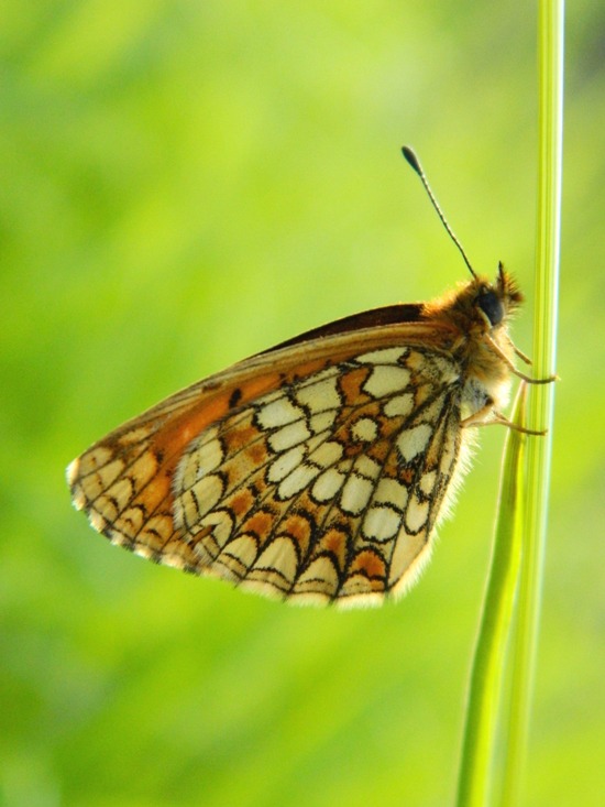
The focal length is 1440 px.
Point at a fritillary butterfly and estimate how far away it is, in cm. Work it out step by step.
Location: (315, 449)
Edge pixels: (113, 542), (519, 353)
Apparent size = √((519 − 113)² + (542 − 353)²) = 448 px
Physical size ≈ 2.2 cm
Distance = focal length × physical size ÷ apparent size = 1440 × 2.2 ÷ 448 = 7.1 cm
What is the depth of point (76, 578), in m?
0.08
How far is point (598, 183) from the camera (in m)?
0.09
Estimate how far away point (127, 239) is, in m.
0.08
